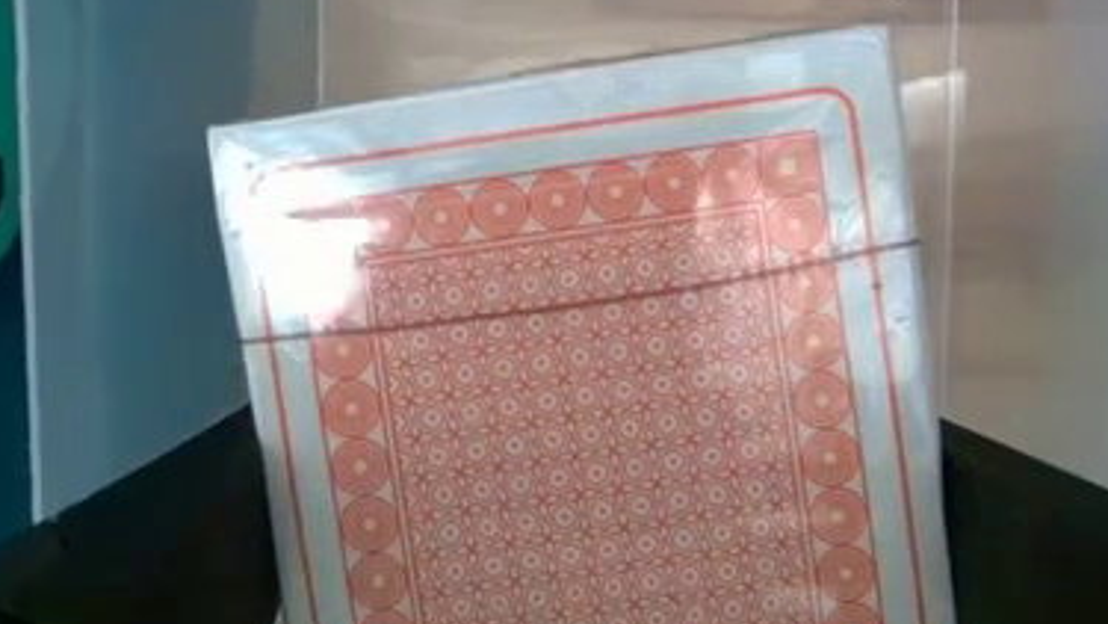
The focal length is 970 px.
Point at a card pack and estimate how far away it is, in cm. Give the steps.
Position in the image: (583, 427)
Opposite edges: (274, 510), (935, 416)
Apparent size = sqrt((935 - 274)^2 + (510 - 416)^2) = 668 px
Physical size ≈ 6.4 cm
Depth = focal length * physical size / apparent size = 970 * 6.4 / 668 = 9.3 cm
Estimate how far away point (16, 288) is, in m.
0.21
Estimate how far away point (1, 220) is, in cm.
18.4
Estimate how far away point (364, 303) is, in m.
0.10
